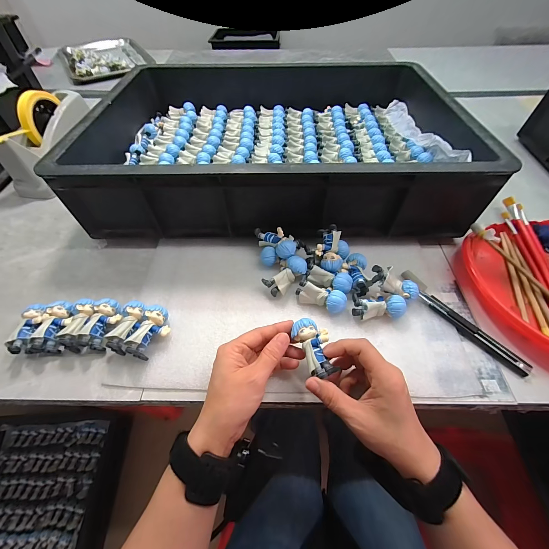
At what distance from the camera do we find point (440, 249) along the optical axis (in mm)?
400

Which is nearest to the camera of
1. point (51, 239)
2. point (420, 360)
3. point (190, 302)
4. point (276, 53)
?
point (420, 360)

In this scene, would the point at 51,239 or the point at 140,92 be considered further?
the point at 140,92

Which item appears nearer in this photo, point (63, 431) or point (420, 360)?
point (420, 360)

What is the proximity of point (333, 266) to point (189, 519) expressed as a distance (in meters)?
0.289

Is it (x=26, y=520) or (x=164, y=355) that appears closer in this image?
(x=164, y=355)

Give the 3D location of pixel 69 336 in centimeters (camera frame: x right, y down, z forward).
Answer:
(-23.2, 7.0, 29.3)

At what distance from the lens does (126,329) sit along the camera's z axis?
0.294 meters

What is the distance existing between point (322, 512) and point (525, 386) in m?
0.361

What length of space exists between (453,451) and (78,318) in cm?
91.1

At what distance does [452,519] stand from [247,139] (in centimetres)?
56.9

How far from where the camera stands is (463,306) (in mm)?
339

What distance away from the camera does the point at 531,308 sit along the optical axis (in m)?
0.329

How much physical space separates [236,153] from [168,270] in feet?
0.805

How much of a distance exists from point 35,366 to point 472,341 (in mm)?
513

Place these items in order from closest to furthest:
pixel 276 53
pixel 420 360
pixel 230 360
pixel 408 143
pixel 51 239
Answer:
pixel 230 360 < pixel 420 360 < pixel 51 239 < pixel 408 143 < pixel 276 53

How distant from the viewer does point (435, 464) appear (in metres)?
0.221

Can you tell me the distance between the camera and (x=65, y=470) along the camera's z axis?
784 mm

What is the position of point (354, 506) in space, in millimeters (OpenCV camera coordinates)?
(127, 369, 413)

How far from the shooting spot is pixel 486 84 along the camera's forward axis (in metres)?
0.754

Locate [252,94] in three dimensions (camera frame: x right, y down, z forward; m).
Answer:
(-0.049, -0.405, 0.585)

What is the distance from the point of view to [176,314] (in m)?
0.333

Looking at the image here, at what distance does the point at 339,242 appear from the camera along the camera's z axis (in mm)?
362
